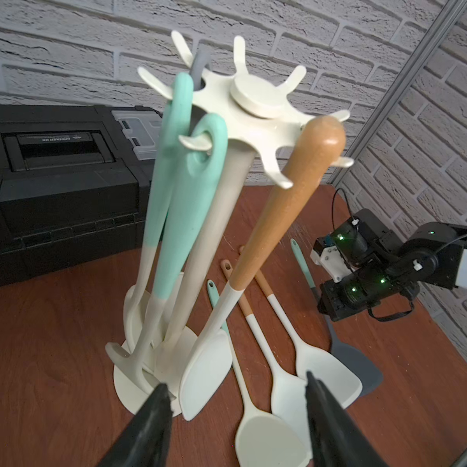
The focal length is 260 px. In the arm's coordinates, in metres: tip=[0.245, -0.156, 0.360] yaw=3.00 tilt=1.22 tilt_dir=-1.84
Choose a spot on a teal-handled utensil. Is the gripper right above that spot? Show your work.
Teal-handled utensil: at (196, 180)
Going straight down, the gripper lands at: (156, 463)
Error right in the picture ≈ -0.030 m (as if seen from straight overhead; perspective puts the point's pixel right of the landing spot)
Error up in the picture ≈ 0.062 m
Picture right, in the arm's axes = (cos(yaw), sin(yaw)) = (cos(3.00), sin(3.00)) = (-0.990, 0.141)
Picture up, in the arm's axes = (-sin(yaw), cos(yaw)) = (-0.141, -0.990)
Move = error right × picture right + error up × picture up = -0.030 × (-0.990, 0.141) + 0.062 × (-0.141, -0.990) = (0.021, -0.066) m
Target = tip + move = (0.245, -0.156) + (0.021, -0.066) = (0.266, -0.222) m
Distance to move = √(0.021² + (-0.066)²) = 0.069 m
Lined up (within 0.02 m)? 0.069 ≥ 0.02, so no
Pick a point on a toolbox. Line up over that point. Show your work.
Toolbox: at (12, 190)
Going straight down, the gripper lands at: (156, 463)
Error right in the picture ≈ -0.233 m
Error up in the picture ≈ 0.229 m
Picture right, in the arm's axes = (cos(yaw), sin(yaw)) = (cos(3.00), sin(3.00)) = (-0.990, 0.141)
Picture up, in the arm's axes = (-sin(yaw), cos(yaw)) = (-0.141, -0.990)
Move = error right × picture right + error up × picture up = -0.233 × (-0.990, 0.141) + 0.229 × (-0.141, -0.990) = (0.198, -0.260) m
Target = tip + move = (0.245, -0.156) + (0.198, -0.260) = (0.443, -0.416) m
Distance to move = √(0.198² + (-0.260)²) = 0.327 m
Lined up before the move (within 0.02 m)? 0.327 ≥ 0.02, so no
